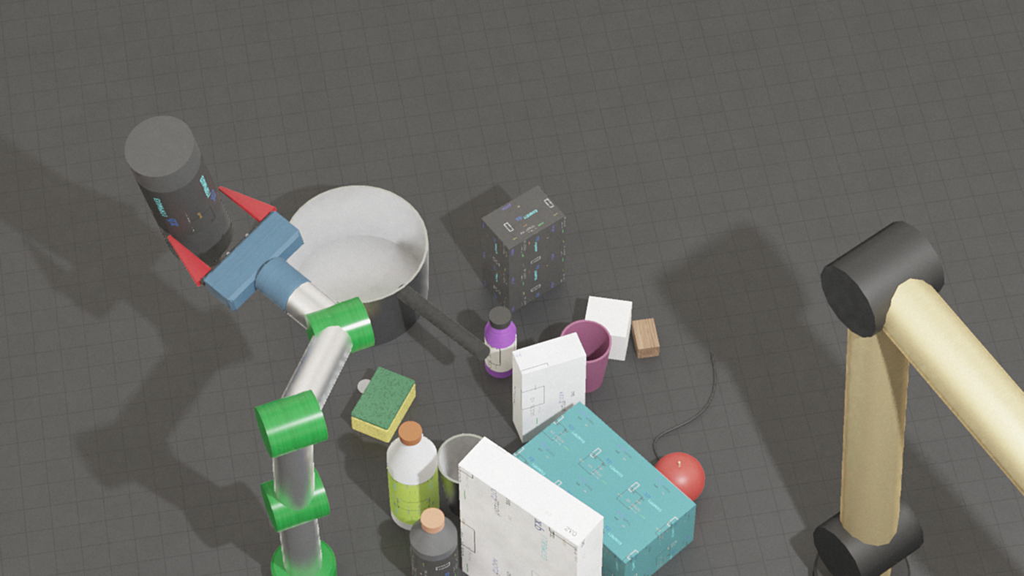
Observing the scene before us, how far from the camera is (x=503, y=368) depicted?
4182 mm

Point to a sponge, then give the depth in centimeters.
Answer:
[383, 404], 413.3 centimeters

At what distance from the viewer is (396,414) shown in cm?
412.9

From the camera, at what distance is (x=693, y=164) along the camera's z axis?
4410 millimetres

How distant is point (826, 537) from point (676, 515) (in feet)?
0.67

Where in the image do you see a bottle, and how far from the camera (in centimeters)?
(412, 475), 394.9 centimeters

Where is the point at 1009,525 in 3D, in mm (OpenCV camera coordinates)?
(665, 319, 4064)

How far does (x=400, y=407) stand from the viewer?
4.13m

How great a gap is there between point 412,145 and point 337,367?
0.77m

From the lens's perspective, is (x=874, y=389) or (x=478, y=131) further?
(x=478, y=131)

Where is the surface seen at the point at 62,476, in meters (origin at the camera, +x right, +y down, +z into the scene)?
(-0.609, 0.256, 4.115)

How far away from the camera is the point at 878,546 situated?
3.87 meters

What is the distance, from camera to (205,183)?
3.83 m

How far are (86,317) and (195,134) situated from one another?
0.35m

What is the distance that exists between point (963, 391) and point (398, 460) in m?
0.85

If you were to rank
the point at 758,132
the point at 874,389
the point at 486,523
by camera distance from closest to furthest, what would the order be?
the point at 874,389
the point at 486,523
the point at 758,132

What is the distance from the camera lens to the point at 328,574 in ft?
13.08

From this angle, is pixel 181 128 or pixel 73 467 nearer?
pixel 181 128

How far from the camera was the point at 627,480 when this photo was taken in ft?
13.11
